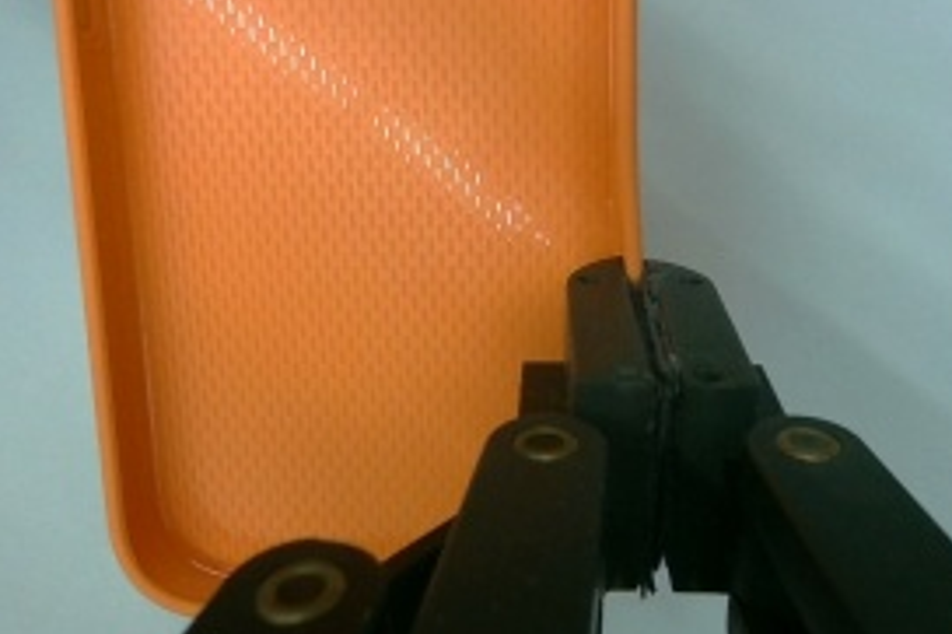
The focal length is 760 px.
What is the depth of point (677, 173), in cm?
17.0
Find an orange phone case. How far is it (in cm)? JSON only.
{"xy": [344, 22], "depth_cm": 8.9}
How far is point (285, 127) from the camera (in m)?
0.090
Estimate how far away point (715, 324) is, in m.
0.080
